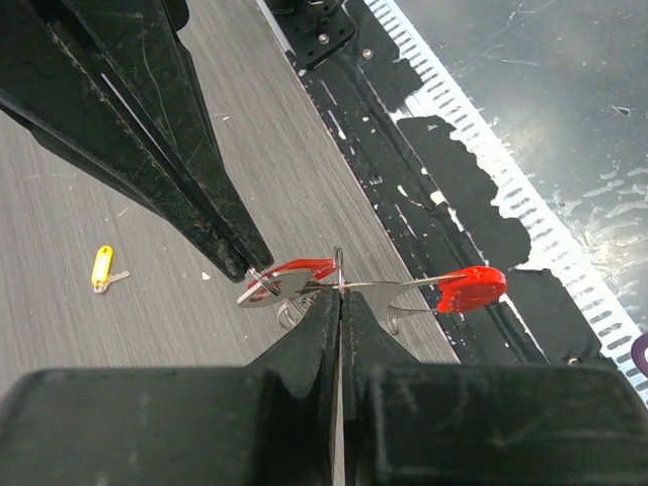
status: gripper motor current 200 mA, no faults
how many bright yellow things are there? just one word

one

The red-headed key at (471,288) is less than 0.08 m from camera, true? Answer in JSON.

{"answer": false}

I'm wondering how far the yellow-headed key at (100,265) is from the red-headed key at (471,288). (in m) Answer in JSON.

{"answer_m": 0.481}

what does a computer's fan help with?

keeping the parts cool

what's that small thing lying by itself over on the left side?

it's a key with a yellow head.

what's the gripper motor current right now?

200 mA

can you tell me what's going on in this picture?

black gripper fingers are holding some keys with red heads above a grey, wood-grain surface, with another key lying off to the side.

